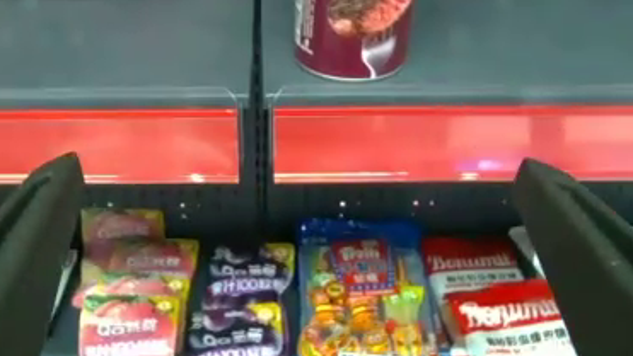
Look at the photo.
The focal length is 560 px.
Prompt: Please tell me the depth of the candy packets at (x=227, y=344) as seen from the camera.
Response: About 602 mm.

Prompt: What's the depth of the spot at (x=461, y=293) in this frame?
Response: About 662 mm.

Prompt: What's the camera depth reading for the spot at (x=275, y=293)?
Response: About 652 mm.

Prompt: For the log: distance between the spot at (x=311, y=67) and the candy packets at (x=227, y=344)?
Response: About 394 mm.

Prompt: From where this photo was taken, how far away is the spot at (x=178, y=271)?
Response: About 653 mm.

Prompt: Need depth of the spot at (x=311, y=67) from the camera.
Response: About 309 mm.

